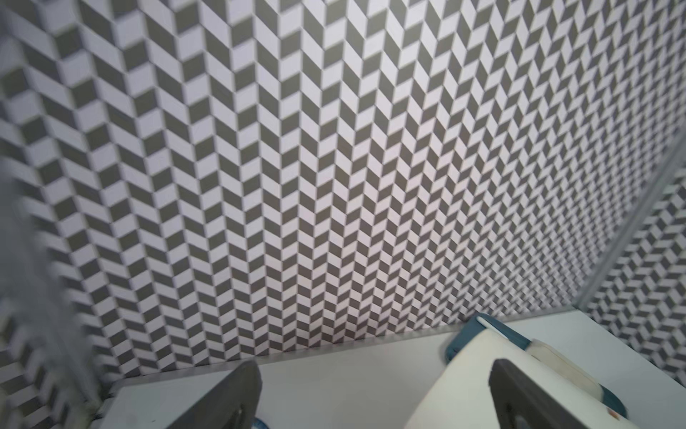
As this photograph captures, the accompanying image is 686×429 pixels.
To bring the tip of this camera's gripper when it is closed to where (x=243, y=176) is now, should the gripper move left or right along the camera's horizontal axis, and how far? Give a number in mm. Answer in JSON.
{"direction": "left", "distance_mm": 164}

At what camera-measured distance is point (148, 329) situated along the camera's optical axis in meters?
0.39

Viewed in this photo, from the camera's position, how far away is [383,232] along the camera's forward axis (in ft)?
1.44

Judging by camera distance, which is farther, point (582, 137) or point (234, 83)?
point (582, 137)

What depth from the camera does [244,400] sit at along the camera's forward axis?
80 mm

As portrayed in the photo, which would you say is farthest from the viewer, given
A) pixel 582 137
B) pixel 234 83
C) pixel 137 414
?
pixel 582 137

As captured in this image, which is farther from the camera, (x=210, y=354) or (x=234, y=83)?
(x=210, y=354)

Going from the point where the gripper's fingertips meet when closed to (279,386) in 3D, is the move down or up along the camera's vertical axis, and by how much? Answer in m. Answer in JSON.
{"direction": "down", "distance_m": 0.202}

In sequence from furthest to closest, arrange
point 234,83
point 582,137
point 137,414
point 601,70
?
point 582,137, point 601,70, point 137,414, point 234,83

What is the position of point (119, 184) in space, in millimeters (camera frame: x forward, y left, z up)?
(297, 301, 52)

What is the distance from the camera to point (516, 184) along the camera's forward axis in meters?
0.48

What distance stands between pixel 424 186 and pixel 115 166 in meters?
0.43

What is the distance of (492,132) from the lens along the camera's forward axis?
41.3 cm

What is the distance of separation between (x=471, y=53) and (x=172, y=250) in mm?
514

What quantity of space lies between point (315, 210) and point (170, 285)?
0.820 feet

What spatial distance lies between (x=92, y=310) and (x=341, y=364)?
39.8 cm

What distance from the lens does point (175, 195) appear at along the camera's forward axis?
1.045 feet

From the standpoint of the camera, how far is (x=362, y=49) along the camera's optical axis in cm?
30.9

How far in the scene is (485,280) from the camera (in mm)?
586

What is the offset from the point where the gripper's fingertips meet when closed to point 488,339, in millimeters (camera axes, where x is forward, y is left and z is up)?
(151, -130, -55)

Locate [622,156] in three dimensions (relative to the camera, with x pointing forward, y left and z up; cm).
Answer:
(51.9, -56.7, 15.2)

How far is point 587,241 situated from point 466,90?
1.822 ft

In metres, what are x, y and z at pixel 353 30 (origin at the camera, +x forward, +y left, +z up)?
(0.298, 0.009, 0.232)

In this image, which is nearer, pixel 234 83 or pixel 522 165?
pixel 234 83

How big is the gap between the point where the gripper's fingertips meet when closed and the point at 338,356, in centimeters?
42.8

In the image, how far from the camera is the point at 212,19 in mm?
257

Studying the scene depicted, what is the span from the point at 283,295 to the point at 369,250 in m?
0.17
